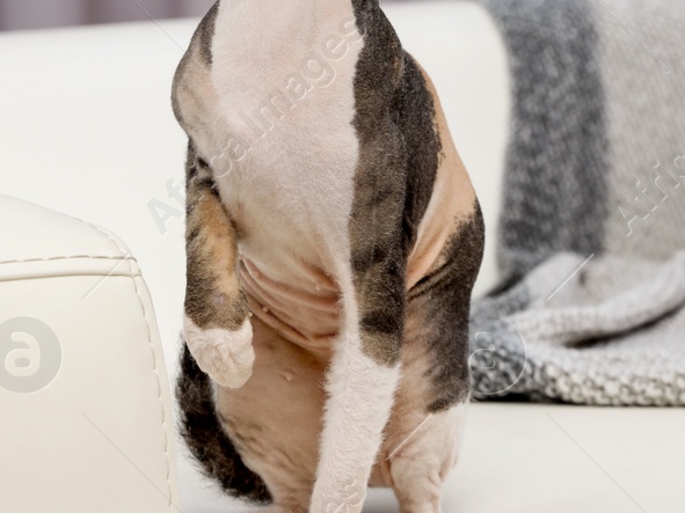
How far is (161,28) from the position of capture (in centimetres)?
150

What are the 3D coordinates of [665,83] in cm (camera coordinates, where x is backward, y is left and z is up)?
(-164, -35, 19)

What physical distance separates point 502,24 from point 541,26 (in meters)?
0.04

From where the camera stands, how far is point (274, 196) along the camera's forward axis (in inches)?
33.2

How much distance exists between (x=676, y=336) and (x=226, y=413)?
637mm

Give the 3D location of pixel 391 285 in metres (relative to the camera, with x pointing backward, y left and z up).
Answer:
(-0.85, -0.03, -0.02)

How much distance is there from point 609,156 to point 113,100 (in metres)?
0.54

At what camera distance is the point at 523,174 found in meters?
1.60

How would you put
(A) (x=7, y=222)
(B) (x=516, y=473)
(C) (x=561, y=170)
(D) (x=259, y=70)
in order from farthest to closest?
1. (C) (x=561, y=170)
2. (B) (x=516, y=473)
3. (D) (x=259, y=70)
4. (A) (x=7, y=222)

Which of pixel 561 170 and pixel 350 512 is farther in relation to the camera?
pixel 561 170

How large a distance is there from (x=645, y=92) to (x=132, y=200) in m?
0.58

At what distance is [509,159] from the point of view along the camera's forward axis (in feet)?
5.28

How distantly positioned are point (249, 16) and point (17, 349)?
27cm

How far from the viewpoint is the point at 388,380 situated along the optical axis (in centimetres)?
85

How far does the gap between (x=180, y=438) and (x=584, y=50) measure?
0.77m

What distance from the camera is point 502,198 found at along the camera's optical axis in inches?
63.3

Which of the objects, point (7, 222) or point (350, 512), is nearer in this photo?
point (7, 222)

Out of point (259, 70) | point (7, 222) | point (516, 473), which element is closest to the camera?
point (7, 222)

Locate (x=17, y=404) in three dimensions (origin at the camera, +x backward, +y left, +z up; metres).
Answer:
(-0.65, 0.14, -0.06)

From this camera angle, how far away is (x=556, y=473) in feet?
3.66

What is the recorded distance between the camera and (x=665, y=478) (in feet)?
3.60

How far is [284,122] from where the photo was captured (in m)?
0.83

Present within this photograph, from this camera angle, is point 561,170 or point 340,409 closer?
point 340,409
